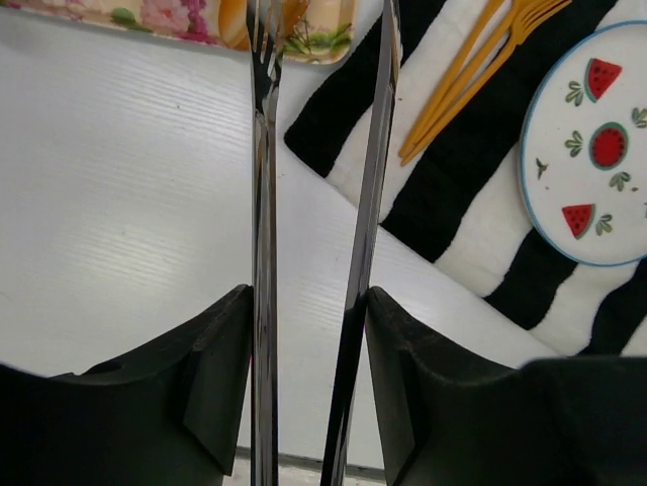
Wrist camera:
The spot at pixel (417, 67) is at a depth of thirty centimetres.
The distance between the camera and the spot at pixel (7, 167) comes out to twenty-eight centimetres.
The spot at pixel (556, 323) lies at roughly thirty-eight centimetres from the camera.
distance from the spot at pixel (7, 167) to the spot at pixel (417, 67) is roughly thirty-one centimetres
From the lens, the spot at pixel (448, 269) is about thirty-five centimetres away.
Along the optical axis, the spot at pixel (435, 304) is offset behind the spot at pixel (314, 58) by seven centimetres.
